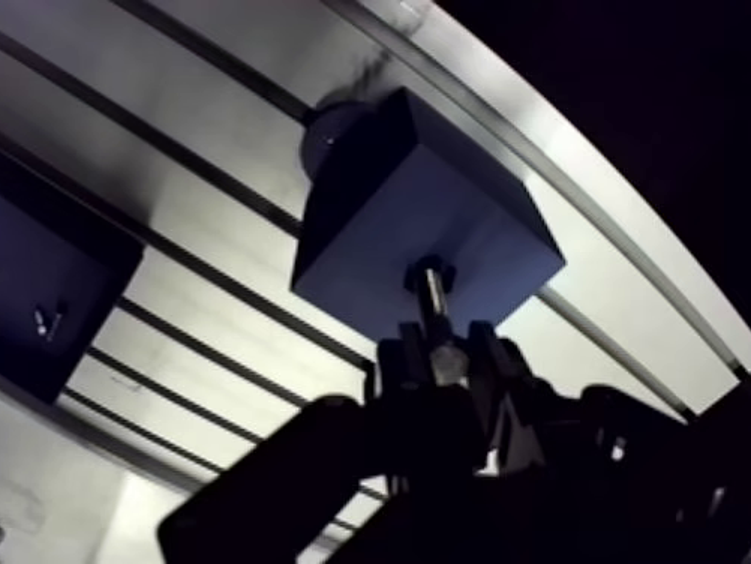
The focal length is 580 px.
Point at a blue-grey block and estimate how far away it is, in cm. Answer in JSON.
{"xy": [414, 197], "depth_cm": 19.0}
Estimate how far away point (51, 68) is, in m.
0.237
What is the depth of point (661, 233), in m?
0.272
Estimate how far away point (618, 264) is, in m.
0.283
